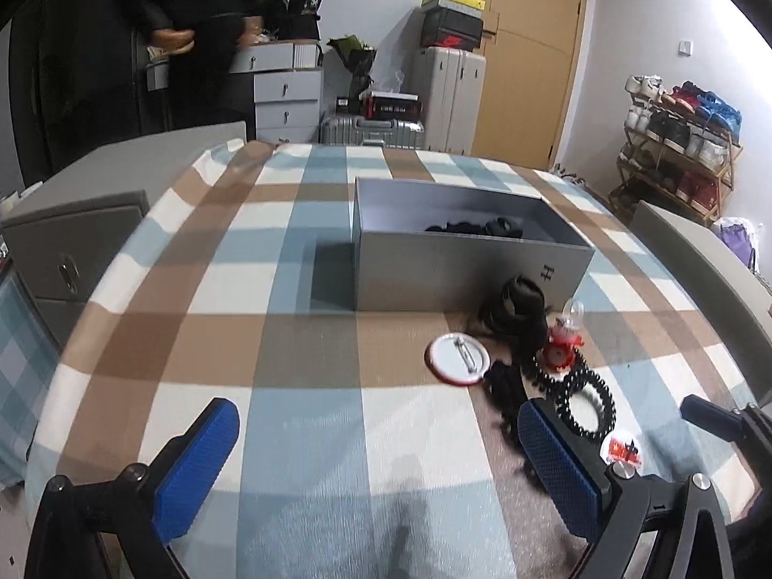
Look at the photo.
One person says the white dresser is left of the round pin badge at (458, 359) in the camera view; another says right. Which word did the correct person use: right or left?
left
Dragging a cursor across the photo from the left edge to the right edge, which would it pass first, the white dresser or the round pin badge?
the white dresser
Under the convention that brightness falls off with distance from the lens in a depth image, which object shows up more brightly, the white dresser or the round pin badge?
the round pin badge
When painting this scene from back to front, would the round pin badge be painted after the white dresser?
yes
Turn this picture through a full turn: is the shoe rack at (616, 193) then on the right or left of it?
right
